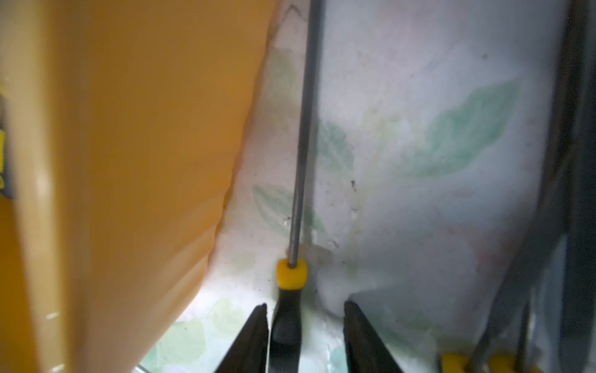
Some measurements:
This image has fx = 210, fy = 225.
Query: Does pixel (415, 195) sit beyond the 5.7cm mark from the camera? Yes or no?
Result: Yes.
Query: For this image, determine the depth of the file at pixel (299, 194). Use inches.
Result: Roughly 3.4in.
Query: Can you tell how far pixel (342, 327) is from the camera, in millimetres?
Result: The depth is 98mm.
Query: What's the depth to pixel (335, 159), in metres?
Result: About 0.079m from the camera.
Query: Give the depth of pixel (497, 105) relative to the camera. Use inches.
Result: 2.5in, roughly.
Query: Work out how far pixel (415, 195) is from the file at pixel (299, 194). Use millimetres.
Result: About 43mm apart.
